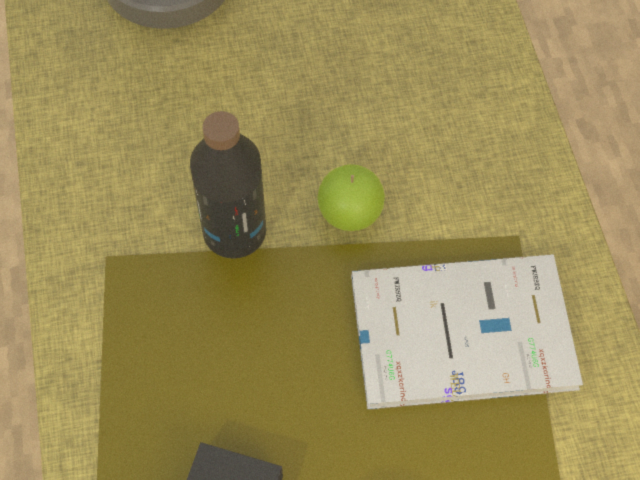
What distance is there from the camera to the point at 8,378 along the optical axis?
173.8 centimetres

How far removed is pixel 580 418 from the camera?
94.6 cm

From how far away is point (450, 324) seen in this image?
0.971 m

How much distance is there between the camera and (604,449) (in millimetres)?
933

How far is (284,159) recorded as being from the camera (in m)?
1.073

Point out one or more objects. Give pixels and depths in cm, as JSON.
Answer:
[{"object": "book", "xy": [463, 332], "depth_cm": 96.7}]

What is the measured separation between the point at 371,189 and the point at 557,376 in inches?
9.38

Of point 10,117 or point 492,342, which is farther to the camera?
point 10,117

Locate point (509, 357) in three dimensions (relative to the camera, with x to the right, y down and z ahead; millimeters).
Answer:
(169, 105, 956)

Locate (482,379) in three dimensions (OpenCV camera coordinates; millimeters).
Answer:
(144, 123, 946)

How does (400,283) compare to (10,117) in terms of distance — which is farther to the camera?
(10,117)

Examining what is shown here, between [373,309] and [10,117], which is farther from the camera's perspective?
[10,117]

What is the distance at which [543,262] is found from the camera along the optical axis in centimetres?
100.2

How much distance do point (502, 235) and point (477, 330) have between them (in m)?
0.113

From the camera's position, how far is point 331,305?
0.995 meters

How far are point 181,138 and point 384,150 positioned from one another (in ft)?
0.675

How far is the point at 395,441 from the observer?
933 millimetres

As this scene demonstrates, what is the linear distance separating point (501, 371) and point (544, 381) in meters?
0.038
